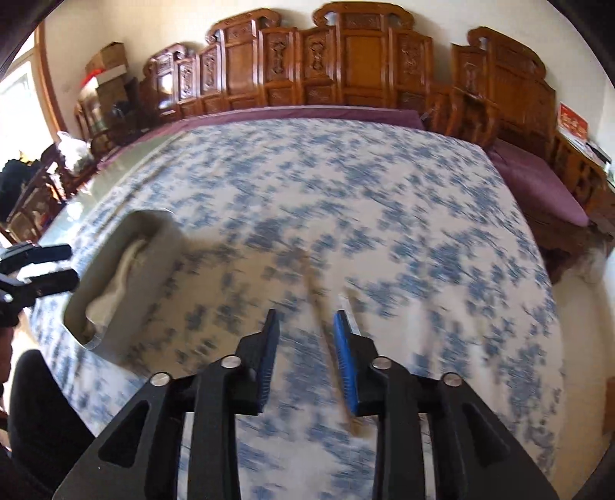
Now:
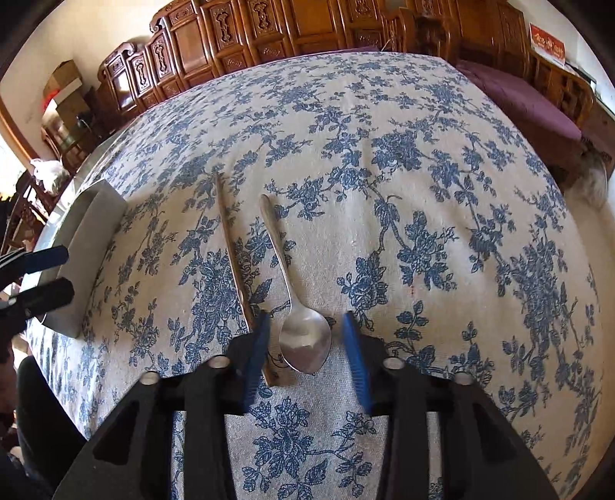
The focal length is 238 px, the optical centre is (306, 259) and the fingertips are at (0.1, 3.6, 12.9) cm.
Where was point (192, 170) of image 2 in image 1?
[267, 233]
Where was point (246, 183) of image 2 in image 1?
[331, 271]
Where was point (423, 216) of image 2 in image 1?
[458, 326]
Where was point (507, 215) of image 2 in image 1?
[512, 326]
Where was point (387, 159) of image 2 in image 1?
[439, 272]
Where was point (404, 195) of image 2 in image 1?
[449, 307]
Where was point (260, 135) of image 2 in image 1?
[334, 217]
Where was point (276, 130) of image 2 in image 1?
[349, 215]
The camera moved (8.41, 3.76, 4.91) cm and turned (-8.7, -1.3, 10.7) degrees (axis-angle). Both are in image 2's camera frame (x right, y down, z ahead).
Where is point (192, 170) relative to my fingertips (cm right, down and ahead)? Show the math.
Same point in image 1: (267, 233)
Lens distortion: too large to triangulate
Depth by eye ≈ 24.8 cm
Right of the camera ≈ -13.6 cm
Down from the camera ≈ -10.8 cm
From the fingertips = (right, down, depth) - fingertips = (-13.6, -10.8, 24.8) - (0.1, 3.6, 12.9) = (-13.7, -14.4, 11.9) cm
If I closed now, would that point be between the fingertips? no
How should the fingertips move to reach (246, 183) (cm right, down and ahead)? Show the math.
Same point in image 1: (331, 271)
Lens distortion: small
Without the rotation = (331, 271) rotated by (8.7, 1.3, -10.7) degrees = (335, 230)
Shift in x = 335 - 246 = 89 px
Pixels from centre = 335 - 306 = 29 px
Depth = (focal length · move right - pixels from centre · move ahead) / shift = (238 · 8.41 - 29 · 4.91) / 89 = (2001.58 - 142.39) / 89 = 1859.19 / 89 = 20.9 cm
Right of the camera ≈ -5.6 cm
Down from the camera ≈ -7.1 cm
From the fingertips = (right, down, depth) - fingertips = (-5.6, -7.1, 20.9) - (0.1, 3.6, 12.9) = (-5.7, -10.7, 8.0) cm
If I closed now, would that point be between the fingertips? no
